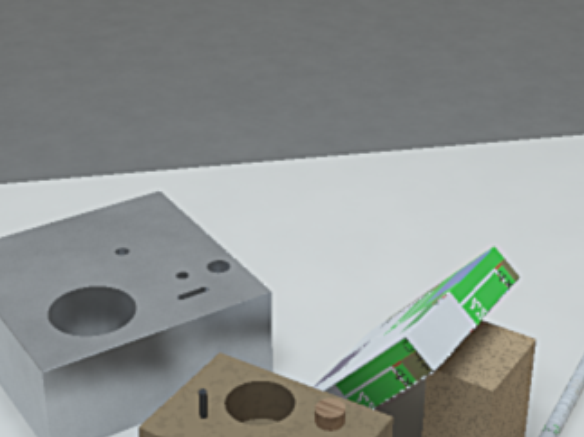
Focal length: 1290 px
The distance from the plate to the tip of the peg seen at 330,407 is 0.8 cm.
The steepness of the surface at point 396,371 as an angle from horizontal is 90°.
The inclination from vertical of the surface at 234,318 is 0°.
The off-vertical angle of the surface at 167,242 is 90°.
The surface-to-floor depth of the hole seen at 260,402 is 2.4 cm.
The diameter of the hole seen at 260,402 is 3.3 cm.
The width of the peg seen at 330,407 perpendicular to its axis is 1.4 cm.
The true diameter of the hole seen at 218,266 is 1.3 cm.
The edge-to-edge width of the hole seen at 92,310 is 4.6 cm.
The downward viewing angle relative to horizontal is 31°.
